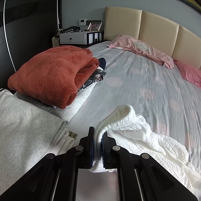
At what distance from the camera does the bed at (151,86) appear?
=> Approximately 399 millimeters
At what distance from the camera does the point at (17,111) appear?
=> Approximately 124 millimeters
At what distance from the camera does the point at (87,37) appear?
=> Approximately 889 millimeters
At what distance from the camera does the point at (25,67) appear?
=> Approximately 208 millimeters
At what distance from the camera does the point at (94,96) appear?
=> Approximately 325 millimeters
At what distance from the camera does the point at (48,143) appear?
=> Approximately 114 millimeters
